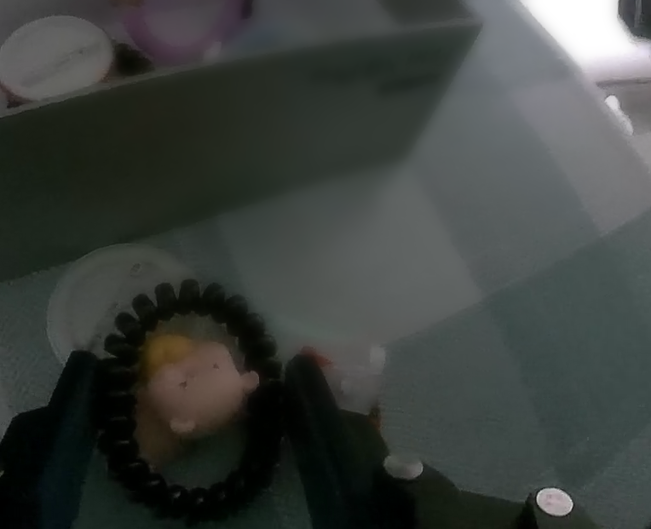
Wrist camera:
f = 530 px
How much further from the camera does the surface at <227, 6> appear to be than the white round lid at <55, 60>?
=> 1.0 inches.
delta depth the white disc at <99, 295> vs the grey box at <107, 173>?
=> 0.8 inches.
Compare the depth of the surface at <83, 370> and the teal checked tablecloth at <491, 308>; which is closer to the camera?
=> The surface at <83, 370>.
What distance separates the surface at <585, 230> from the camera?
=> 7.6 inches.
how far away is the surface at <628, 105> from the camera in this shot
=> 37.7 inches.
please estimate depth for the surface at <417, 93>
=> 5.7 inches.
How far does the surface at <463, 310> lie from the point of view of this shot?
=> 6.4 inches.
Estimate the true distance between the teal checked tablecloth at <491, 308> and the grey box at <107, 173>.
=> 4.8 inches.
